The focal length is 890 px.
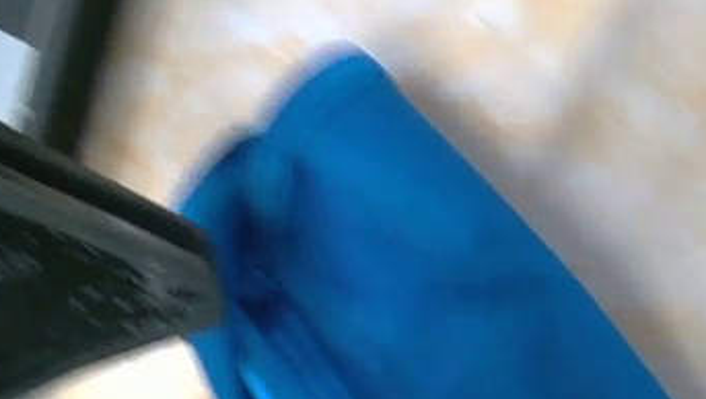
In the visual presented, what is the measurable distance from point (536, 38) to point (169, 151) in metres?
0.110

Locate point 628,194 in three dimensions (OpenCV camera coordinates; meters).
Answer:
(0.051, -0.001, 0.167)

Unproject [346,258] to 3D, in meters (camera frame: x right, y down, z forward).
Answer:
(-0.001, 0.013, 0.188)

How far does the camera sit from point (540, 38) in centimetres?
18.2

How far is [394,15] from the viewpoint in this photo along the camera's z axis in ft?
0.674

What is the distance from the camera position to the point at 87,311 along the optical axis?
6.02 inches

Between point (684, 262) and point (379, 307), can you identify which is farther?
point (379, 307)

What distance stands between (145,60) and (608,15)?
137 millimetres

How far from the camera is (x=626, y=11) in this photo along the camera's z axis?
171 mm

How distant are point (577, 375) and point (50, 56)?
0.170 m

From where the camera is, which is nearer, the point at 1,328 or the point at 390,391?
the point at 1,328

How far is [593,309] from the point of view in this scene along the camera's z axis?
6.32 inches

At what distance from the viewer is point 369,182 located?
0.184 m

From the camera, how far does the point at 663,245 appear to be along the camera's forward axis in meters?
0.161

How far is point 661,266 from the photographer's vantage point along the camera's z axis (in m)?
0.161

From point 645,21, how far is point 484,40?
34mm

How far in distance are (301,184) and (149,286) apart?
1.89 inches

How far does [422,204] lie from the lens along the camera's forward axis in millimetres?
178

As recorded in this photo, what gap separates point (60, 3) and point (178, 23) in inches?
1.27

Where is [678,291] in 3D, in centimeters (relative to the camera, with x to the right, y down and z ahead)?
(5.8, 1.6, 15.8)

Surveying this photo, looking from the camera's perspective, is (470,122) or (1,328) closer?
(1,328)
